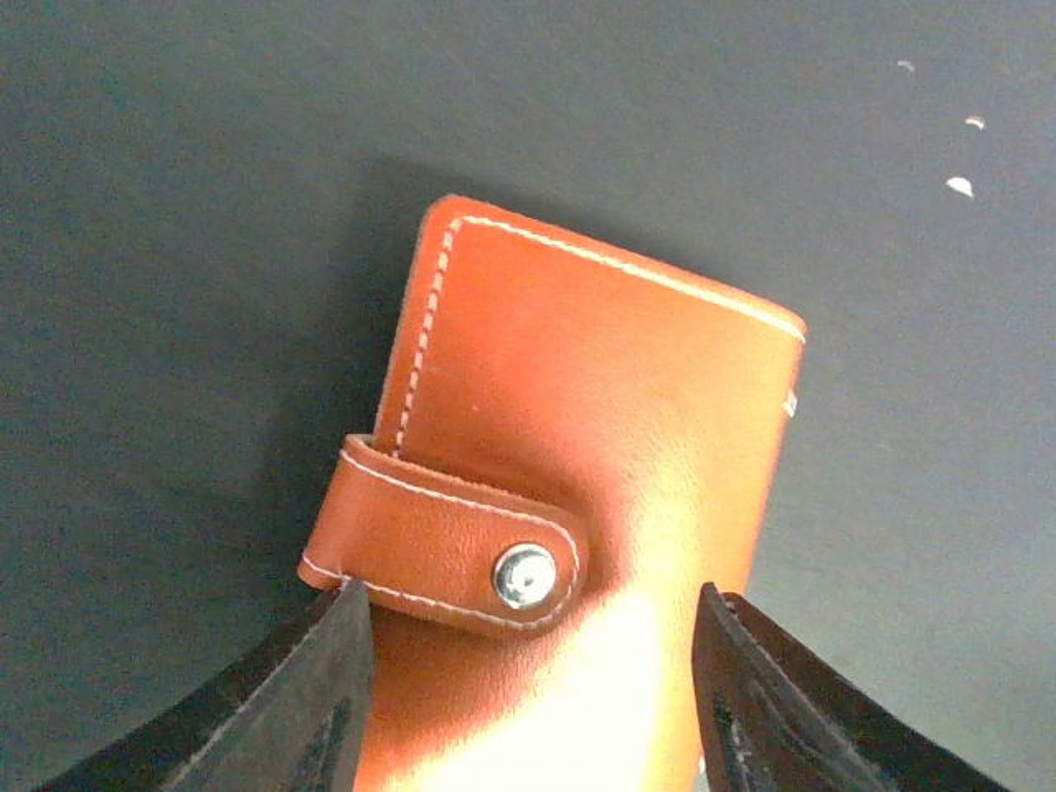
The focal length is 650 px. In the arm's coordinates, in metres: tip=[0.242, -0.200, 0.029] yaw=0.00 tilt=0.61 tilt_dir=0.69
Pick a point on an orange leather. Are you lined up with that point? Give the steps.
Orange leather: at (599, 383)
Where the gripper would land, going straight down: (533, 624)
Offset right in the image ≈ 0.013 m
Offset up in the image ≈ 0.035 m
Image right, in the arm's axes = (cos(yaw), sin(yaw)) = (cos(0.00), sin(0.00)) = (1.000, 0.000)
Image up, in the arm's axes = (-sin(yaw), cos(yaw)) = (0.000, 1.000)
Move = offset right * image right + offset up * image up = 0.013 * (1.000, 0.000) + 0.035 * (0.000, 1.000) = (0.013, 0.035) m
Target = tip + move = (0.242, -0.200) + (0.013, 0.035) = (0.255, -0.165) m
Distance to move = sqrt(0.013^2 + 0.035^2) = 0.037 m
Lined up (within 0.02 m)? 0.037 >= 0.02, so no
